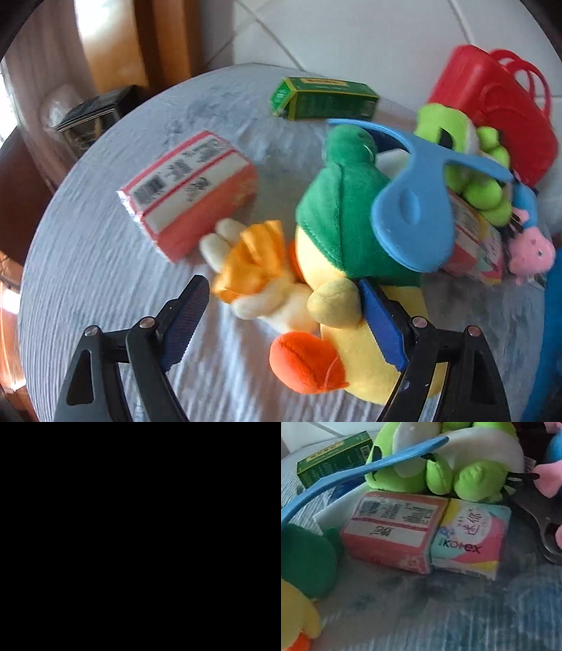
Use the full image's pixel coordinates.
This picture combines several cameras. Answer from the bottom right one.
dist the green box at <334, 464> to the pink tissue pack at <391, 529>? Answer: 0.239 meters
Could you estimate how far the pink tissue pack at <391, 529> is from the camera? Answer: 0.290 meters
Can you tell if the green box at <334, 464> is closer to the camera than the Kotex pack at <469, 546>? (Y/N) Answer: N
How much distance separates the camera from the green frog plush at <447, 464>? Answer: 0.276 meters
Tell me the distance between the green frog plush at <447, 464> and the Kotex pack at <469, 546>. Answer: 0.090 meters
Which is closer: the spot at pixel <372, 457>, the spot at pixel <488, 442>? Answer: the spot at pixel <488, 442>
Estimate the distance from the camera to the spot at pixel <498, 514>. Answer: 0.278 meters
